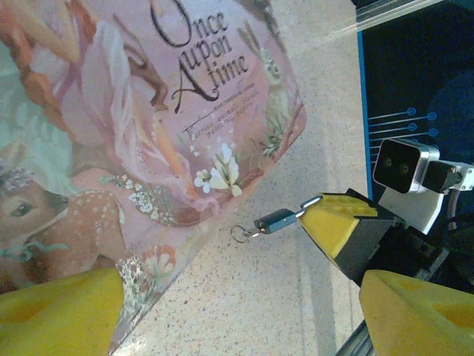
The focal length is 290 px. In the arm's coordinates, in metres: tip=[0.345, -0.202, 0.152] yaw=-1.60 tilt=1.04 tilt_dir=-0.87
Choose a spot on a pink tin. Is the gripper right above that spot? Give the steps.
Pink tin: pixel (111, 111)
Spot straight below the gripper: (143, 265)
Error right in the picture ≈ -0.020 m
Error up in the picture ≈ 0.064 m
Picture right, in the arm's axes = (cos(yaw), sin(yaw)) = (cos(-1.60), sin(-1.60)) = (-0.029, -1.000)
Picture up, in the arm's axes = (-sin(yaw), cos(yaw)) = (1.000, -0.029)
Move = error right × picture right + error up × picture up = -0.020 × (-0.029, -1.000) + 0.064 × (1.000, -0.029) = (0.065, 0.018) m
Target = tip + move = (0.345, -0.202) + (0.065, 0.018) = (0.410, -0.184) m
Length of the move = √(0.065² + 0.018²) = 0.067 m
Lined up (within 0.02 m)? 0.067 ≥ 0.02, so no
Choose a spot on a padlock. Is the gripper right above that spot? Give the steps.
Padlock: pixel (275, 219)
Spot straight below the gripper: (143, 265)
Error right in the picture ≈ 0.107 m
Error up in the picture ≈ 0.020 m
Picture right, in the arm's axes = (cos(yaw), sin(yaw)) = (cos(-1.60), sin(-1.60)) = (-0.029, -1.000)
Picture up, in the arm's axes = (-sin(yaw), cos(yaw)) = (1.000, -0.029)
Move = error right × picture right + error up × picture up = 0.107 × (-0.029, -1.000) + 0.020 × (1.000, -0.029) = (0.017, -0.108) m
Target = tip + move = (0.345, -0.202) + (0.017, -0.108) = (0.362, -0.310) m
Length of the move = √(0.017² + (-0.108)²) = 0.109 m
Lined up (within 0.02 m)? 0.109 ≥ 0.02, so no
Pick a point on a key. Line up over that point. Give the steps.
Key: pixel (240, 234)
Spot straight below the gripper: (143, 265)
Error right in the picture ≈ 0.171 m
Error up in the picture ≈ 0.004 m
Picture right, in the arm's axes = (cos(yaw), sin(yaw)) = (cos(-1.60), sin(-1.60)) = (-0.029, -1.000)
Picture up, in the arm's axes = (-sin(yaw), cos(yaw)) = (1.000, -0.029)
Move = error right × picture right + error up × picture up = 0.171 × (-0.029, -1.000) + 0.004 × (1.000, -0.029) = (-0.001, -0.171) m
Target = tip + move = (0.345, -0.202) + (-0.001, -0.171) = (0.344, -0.373) m
Length of the move = √((-0.001)² + (-0.171)²) = 0.171 m
Lined up before moving (within 0.02 m)? 0.171 ≥ 0.02, so no
